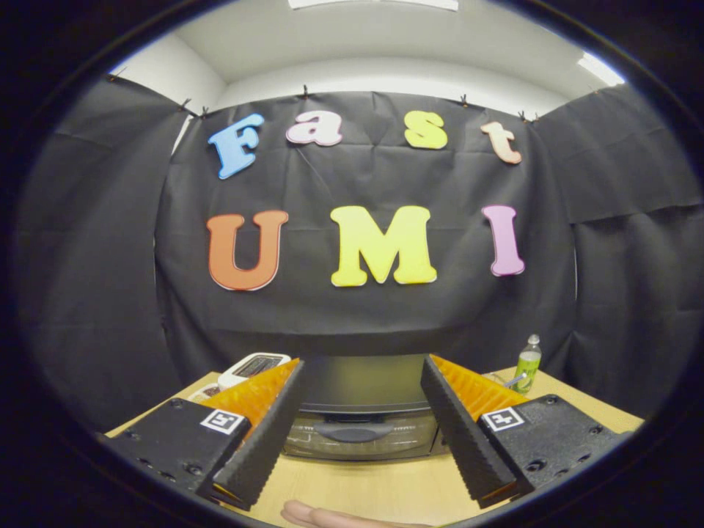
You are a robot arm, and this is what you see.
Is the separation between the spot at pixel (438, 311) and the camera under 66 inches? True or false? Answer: True.
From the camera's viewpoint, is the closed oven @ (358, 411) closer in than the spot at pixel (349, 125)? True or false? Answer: True.
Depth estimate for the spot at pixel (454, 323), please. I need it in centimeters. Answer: ~71.6 centimeters.
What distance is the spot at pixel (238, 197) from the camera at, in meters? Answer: ~0.837 meters.
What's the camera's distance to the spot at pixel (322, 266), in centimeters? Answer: ~77.0 centimeters.
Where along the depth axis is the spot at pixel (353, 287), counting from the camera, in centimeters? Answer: ~75.0 centimeters.
